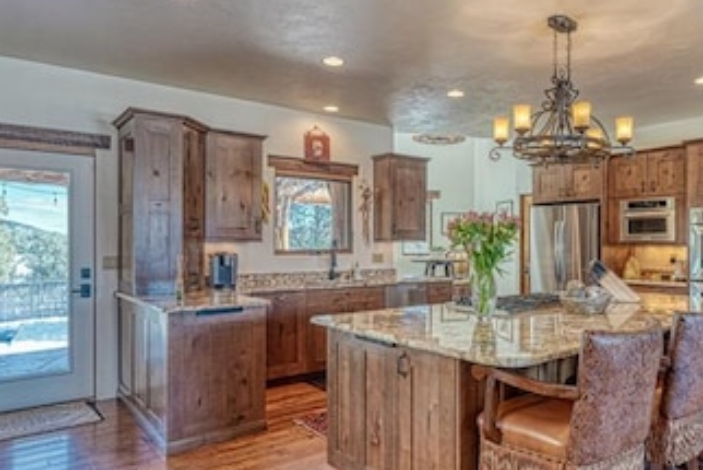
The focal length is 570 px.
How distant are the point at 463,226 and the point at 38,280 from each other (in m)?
3.61

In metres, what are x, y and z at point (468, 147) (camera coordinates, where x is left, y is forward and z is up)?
(-2.01, 9.49, 1.44)

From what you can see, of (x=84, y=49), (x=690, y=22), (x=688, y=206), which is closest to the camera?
(x=690, y=22)

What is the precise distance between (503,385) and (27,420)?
3.70m

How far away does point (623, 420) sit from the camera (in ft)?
6.60

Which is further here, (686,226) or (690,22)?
(686,226)

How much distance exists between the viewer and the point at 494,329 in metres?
2.75

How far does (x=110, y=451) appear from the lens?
378 centimetres

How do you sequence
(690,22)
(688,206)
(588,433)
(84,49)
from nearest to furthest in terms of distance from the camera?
1. (588,433)
2. (690,22)
3. (84,49)
4. (688,206)

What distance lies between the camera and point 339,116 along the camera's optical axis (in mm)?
6366

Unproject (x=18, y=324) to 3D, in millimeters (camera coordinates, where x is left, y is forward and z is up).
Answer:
(2567, 4755, -721)

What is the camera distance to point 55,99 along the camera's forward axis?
4.91 metres

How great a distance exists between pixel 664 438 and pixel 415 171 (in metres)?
4.70

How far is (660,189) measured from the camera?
19.3 feet

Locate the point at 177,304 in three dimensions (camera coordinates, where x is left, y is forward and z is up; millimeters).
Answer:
(1144, 3996, -487)

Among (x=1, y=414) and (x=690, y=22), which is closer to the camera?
(x=690, y=22)

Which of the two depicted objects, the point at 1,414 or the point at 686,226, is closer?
the point at 1,414

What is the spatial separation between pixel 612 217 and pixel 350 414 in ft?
15.3

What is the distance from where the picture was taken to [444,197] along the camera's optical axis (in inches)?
368

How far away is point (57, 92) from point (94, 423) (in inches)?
103

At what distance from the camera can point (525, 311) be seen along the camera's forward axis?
11.1 feet

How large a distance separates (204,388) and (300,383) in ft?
5.96

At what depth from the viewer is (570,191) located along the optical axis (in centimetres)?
673
